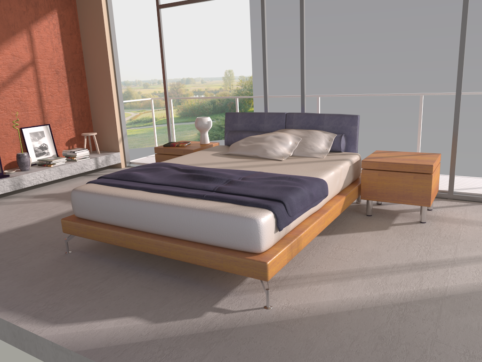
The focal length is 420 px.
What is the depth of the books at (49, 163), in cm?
608.6
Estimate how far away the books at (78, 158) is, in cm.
638.0
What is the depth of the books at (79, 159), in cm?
640.3
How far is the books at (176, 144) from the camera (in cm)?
539.8
